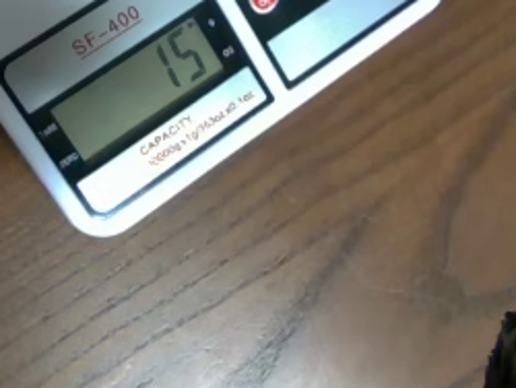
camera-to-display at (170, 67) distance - 20.4cm
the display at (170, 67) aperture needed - 1.9cm
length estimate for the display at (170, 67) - 5.1cm
